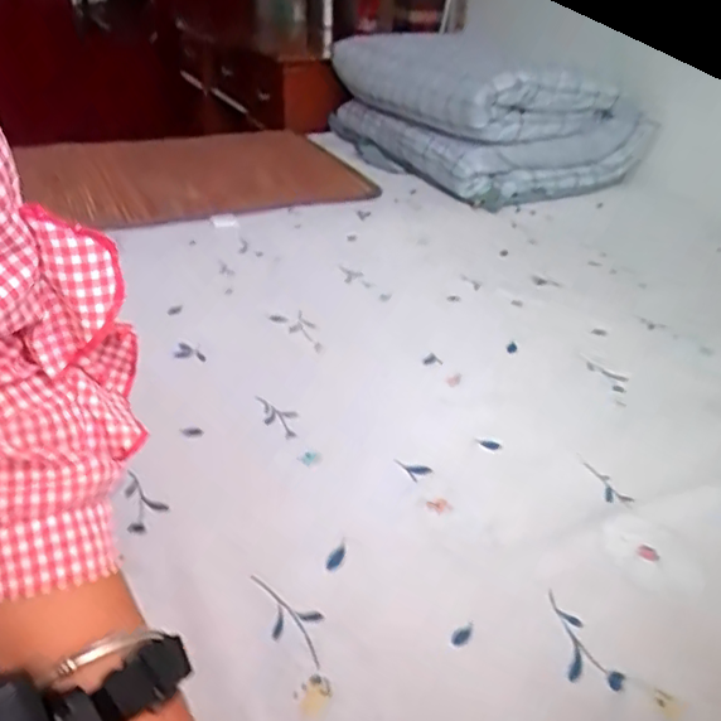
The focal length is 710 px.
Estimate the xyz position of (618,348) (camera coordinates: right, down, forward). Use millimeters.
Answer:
(353, -16, 974)

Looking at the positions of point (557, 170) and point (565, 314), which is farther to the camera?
point (557, 170)

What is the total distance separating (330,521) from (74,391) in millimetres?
357

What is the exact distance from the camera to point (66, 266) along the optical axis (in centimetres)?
28.8

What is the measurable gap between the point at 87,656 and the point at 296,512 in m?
0.360

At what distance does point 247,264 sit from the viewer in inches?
45.83

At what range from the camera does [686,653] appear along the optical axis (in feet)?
1.689

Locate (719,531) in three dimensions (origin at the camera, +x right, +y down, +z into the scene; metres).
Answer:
(0.315, 0.150, 0.626)

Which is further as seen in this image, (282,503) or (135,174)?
(135,174)

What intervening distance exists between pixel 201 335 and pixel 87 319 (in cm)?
65.7

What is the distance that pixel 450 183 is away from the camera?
56.44 inches

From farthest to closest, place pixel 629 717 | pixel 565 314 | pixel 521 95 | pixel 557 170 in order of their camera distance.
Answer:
pixel 557 170
pixel 521 95
pixel 565 314
pixel 629 717

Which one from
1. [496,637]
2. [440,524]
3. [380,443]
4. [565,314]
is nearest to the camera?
[496,637]

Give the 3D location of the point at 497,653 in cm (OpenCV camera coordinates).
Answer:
(10.3, 22.1, 53.6)

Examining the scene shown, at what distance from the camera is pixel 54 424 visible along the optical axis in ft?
1.061

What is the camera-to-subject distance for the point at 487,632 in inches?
21.68

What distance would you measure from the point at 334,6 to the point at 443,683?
7.160ft

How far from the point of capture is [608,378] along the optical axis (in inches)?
34.18

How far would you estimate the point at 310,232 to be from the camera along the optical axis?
1257mm

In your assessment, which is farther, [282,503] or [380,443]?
[380,443]

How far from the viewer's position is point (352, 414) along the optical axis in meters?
0.806

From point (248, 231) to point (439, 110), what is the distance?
443 mm

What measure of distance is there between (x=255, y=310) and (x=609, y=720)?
68.8 cm
